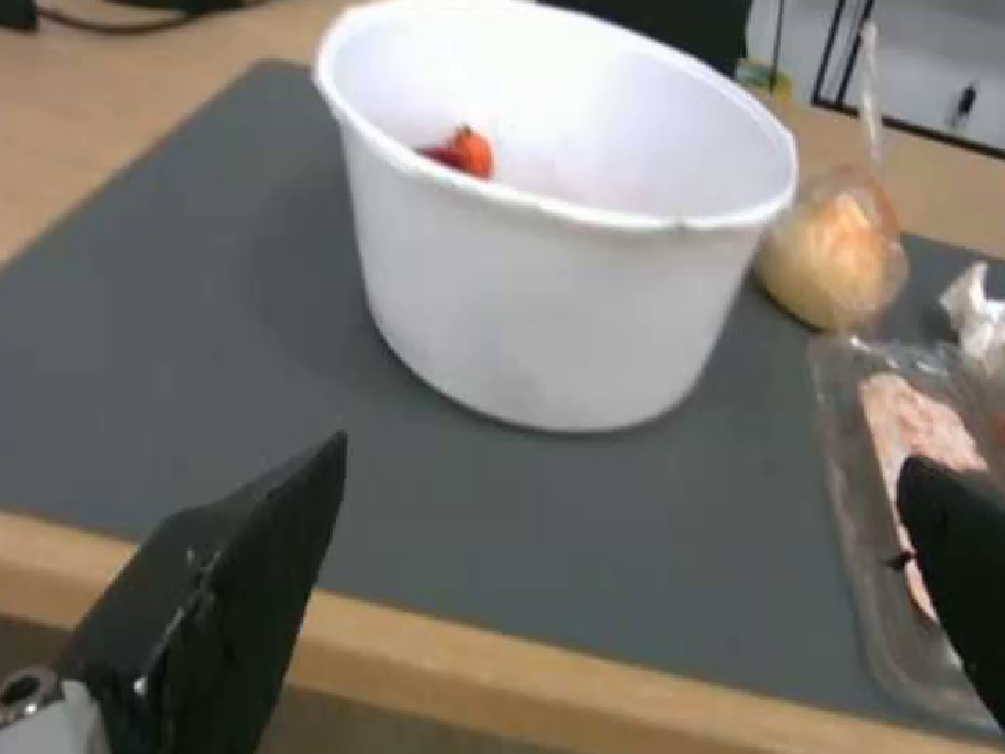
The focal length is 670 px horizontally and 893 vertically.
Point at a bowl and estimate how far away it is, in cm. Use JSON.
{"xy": [556, 246], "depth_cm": 24.6}
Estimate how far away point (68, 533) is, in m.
0.23
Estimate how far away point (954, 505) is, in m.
0.10
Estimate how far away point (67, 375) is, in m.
0.28
